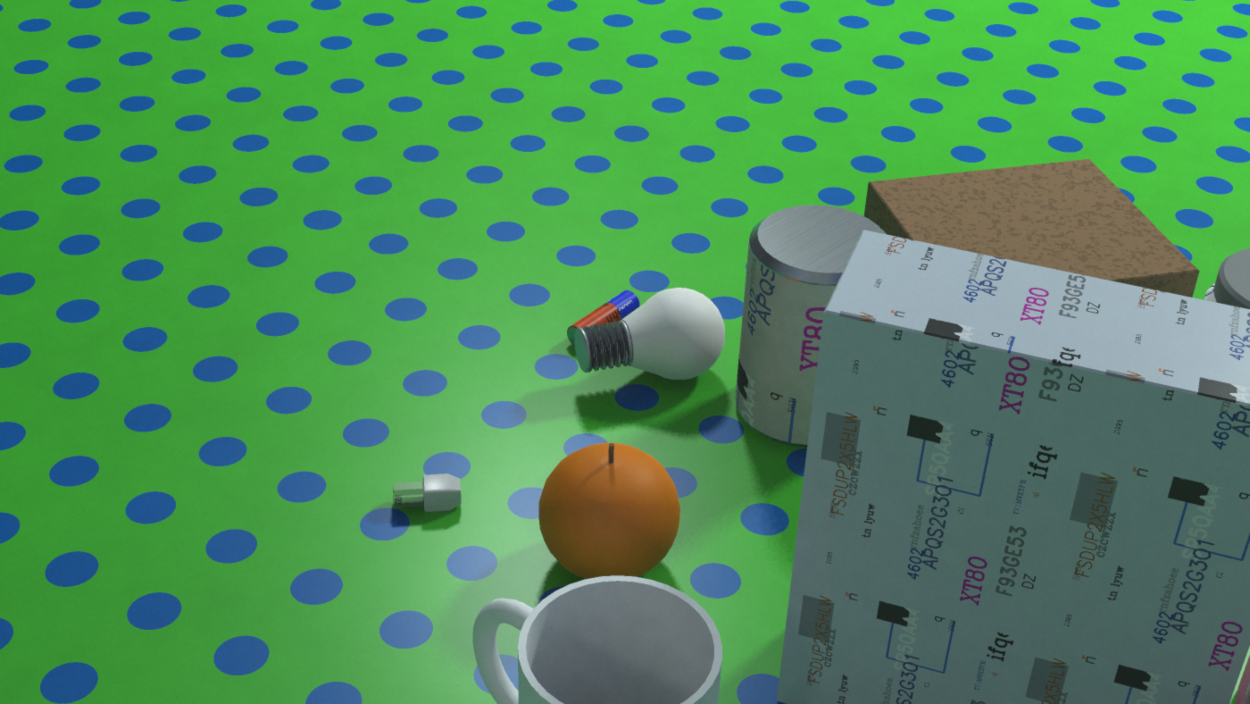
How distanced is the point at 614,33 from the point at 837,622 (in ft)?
2.326

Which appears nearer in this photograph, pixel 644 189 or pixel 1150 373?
pixel 1150 373

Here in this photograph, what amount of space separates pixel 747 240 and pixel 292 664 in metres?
0.435

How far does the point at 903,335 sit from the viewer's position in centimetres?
59.9

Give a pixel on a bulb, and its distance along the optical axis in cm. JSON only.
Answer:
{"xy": [657, 337], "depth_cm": 88.8}

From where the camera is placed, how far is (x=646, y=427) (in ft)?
2.898

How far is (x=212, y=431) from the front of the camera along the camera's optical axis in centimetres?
87.0

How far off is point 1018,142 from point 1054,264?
282mm

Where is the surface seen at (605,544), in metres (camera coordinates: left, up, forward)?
(0.009, -0.088, 0.748)

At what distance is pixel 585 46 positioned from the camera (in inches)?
49.89

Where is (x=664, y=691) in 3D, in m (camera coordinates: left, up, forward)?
(-0.016, -0.140, 0.678)

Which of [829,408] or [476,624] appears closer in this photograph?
[829,408]

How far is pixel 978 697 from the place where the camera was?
68.3cm

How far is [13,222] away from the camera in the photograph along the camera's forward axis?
1.033m

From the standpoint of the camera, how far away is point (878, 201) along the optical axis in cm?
96.0

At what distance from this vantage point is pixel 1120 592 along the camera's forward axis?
628 mm

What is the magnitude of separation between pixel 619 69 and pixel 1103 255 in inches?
17.81
